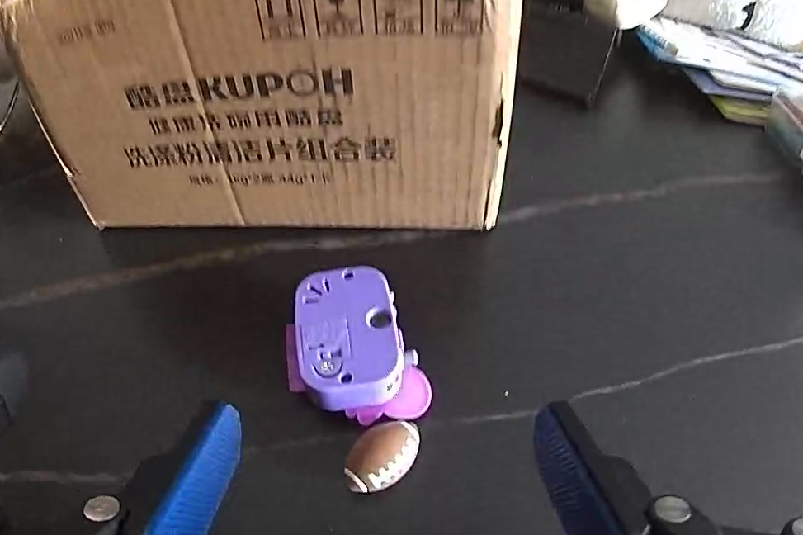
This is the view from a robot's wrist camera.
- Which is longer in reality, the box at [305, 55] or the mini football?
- the box
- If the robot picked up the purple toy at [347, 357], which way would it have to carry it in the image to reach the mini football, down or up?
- down
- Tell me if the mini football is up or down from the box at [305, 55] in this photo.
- down
